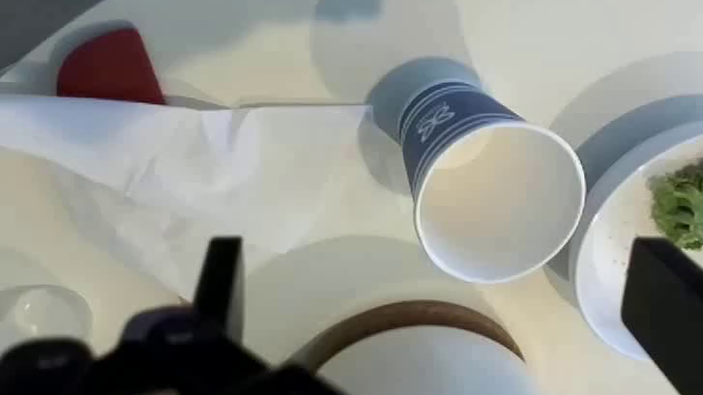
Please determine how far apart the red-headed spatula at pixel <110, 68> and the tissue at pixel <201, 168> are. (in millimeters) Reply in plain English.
~87 millimeters
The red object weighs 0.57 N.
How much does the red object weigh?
The red object weighs 0.57 N.
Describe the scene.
A pale tabletop holds an open cup, a sheet of thin white paper and a white container with something leafy and green in it. A red object is partly hidden behind the paper, and a white item with a brown rim sits at the bottom. Dark gripper parts show along the lower edge.
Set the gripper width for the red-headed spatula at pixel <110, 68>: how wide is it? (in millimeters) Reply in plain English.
Probably around 50 millimeters.
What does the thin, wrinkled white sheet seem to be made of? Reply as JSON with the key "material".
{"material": "paper"}
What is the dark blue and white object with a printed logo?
a paper cup
